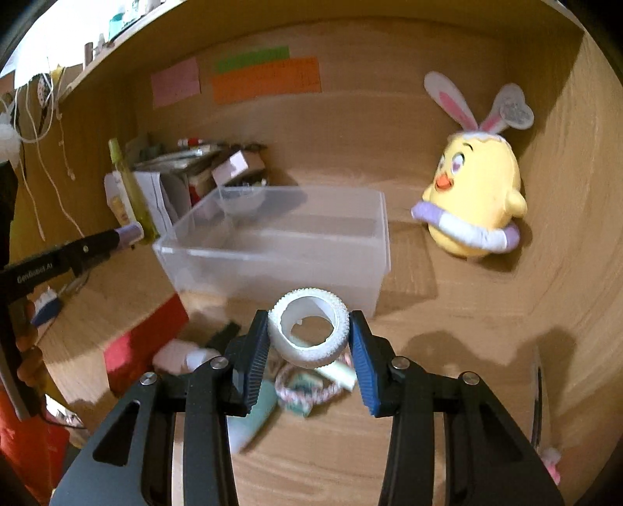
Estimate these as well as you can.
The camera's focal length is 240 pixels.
Quick one: how much further out is pixel (350,245) than pixel (272,376) in cm? -> 15.4
Quick one: how much further out is pixel (245,196) than pixel (190,292) in cm? -> 6.7
Compute the depth of pixel (100,267) in camera coordinates. I need it in cm. -> 35.3
From the camera, how far is pixel (294,87) in cm? -> 33.0
Depth reading at pixel (298,202) in cm? -> 34.6
Pixel (245,196) to pixel (294,87), how far in cm? -> 20.7
